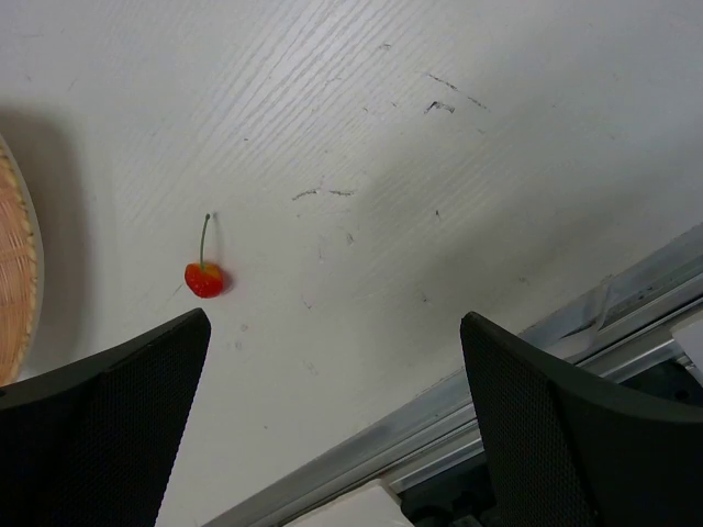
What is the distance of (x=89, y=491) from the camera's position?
8.3 cm

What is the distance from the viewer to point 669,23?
180 millimetres

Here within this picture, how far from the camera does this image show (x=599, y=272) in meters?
0.221

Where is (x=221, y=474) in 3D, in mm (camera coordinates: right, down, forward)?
(-105, 165, 343)

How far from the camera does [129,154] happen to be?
0.863 feet

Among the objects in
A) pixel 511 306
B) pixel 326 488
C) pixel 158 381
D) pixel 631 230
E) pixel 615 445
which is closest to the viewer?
pixel 615 445

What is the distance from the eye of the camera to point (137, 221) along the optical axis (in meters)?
0.279

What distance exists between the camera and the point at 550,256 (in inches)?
8.84

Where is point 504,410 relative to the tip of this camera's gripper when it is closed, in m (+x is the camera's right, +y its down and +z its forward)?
(0.045, 0.019, -0.041)

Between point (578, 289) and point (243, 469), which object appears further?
point (243, 469)

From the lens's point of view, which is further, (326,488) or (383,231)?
(326,488)

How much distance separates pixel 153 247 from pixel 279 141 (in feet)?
0.382

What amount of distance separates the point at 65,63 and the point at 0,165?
71mm

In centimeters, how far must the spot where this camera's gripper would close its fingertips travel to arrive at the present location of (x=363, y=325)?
11.8

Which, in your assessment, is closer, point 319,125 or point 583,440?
point 583,440

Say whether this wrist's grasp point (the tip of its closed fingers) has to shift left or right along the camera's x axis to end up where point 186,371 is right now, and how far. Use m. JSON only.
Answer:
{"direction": "left", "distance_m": 0.044}

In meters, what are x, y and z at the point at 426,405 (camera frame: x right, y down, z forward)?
(0.049, 0.089, 0.282)

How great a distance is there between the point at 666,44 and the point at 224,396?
324mm

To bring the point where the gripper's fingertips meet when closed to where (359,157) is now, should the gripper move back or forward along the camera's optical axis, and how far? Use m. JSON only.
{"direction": "forward", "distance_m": 0.081}

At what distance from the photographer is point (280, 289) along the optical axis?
27.0cm

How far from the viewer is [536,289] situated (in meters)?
0.232

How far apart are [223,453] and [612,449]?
0.326 m

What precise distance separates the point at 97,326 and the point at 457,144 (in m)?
0.286

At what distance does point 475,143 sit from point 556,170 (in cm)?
4.2

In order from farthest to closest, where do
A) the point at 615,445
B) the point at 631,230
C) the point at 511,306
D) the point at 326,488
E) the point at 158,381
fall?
the point at 326,488 → the point at 511,306 → the point at 631,230 → the point at 158,381 → the point at 615,445

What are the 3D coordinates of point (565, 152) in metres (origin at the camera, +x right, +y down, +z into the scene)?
(0.103, -0.057, 0.206)

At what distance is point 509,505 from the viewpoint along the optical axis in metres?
0.105
